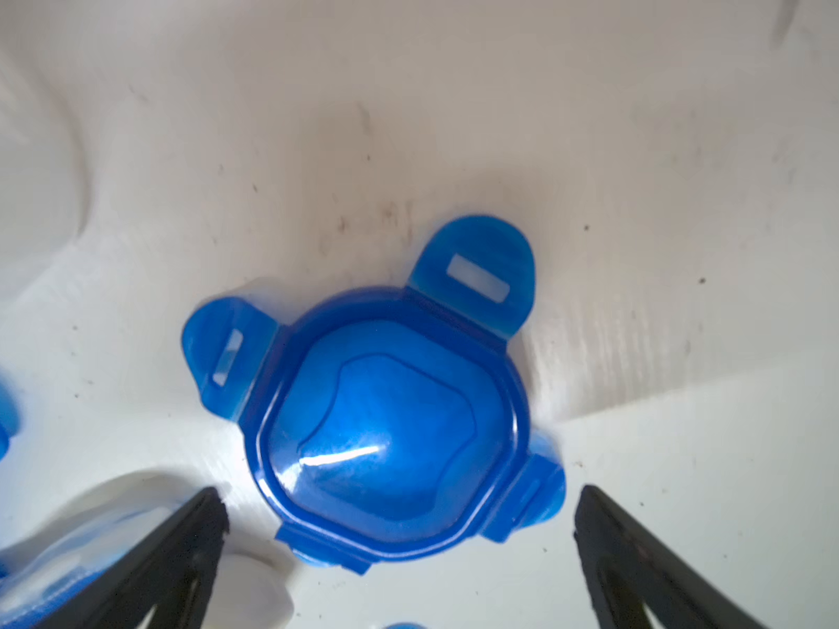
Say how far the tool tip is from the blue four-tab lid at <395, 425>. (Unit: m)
0.021m
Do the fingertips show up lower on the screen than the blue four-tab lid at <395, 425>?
yes
